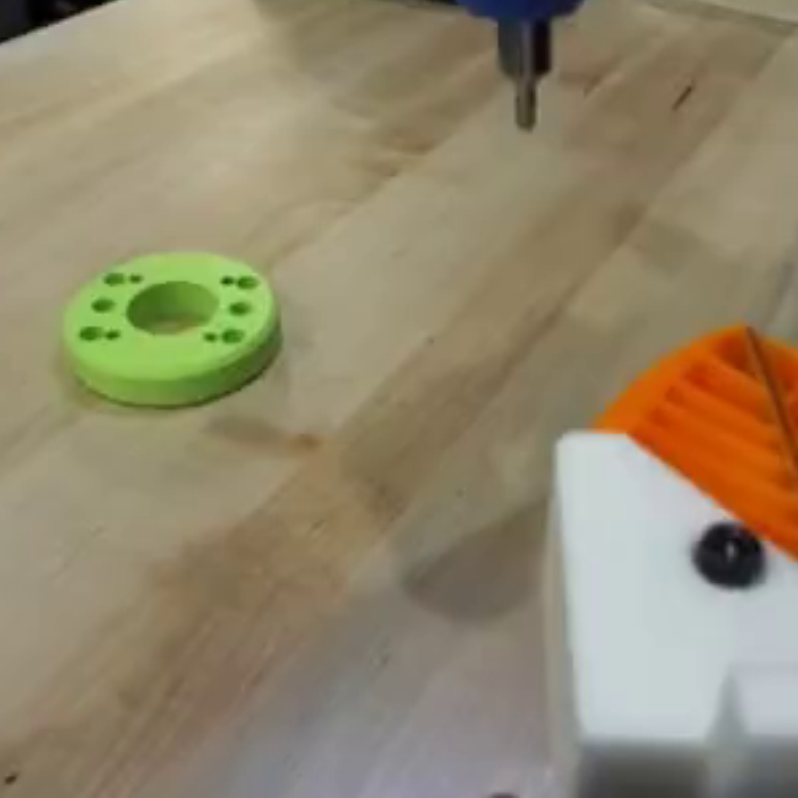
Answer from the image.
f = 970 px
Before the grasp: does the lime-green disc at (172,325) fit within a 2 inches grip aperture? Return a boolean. false
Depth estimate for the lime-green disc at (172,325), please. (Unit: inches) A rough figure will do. about 17 inches
